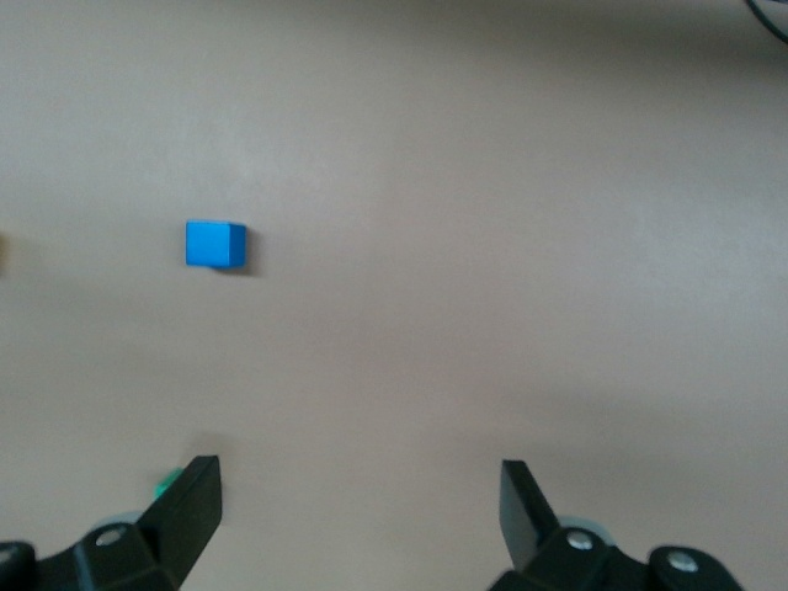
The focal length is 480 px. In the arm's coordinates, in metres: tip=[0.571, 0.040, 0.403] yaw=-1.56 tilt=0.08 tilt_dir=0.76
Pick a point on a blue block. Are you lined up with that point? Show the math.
Blue block: at (214, 243)
Going straight down, the gripper lands at: (403, 327)
Gap right in the image ≈ -0.206 m
Gap up in the image ≈ 0.100 m
Image right, in the arm's axes = (cos(yaw), sin(yaw)) = (cos(-1.56), sin(-1.56)) = (0.011, -1.000)
Image up, in the arm's axes = (-sin(yaw), cos(yaw)) = (1.000, 0.011)
Move = gap right × image right + gap up × image up = -0.206 × (0.011, -1.000) + 0.100 × (1.000, 0.011) = (0.098, 0.207) m
Target = tip + move = (0.571, 0.040) + (0.098, 0.207) = (0.669, 0.247) m
Distance to move = √(0.098² + 0.207²) = 0.229 m
Lined up (within 0.02 m)? 0.229 ≥ 0.02, so no
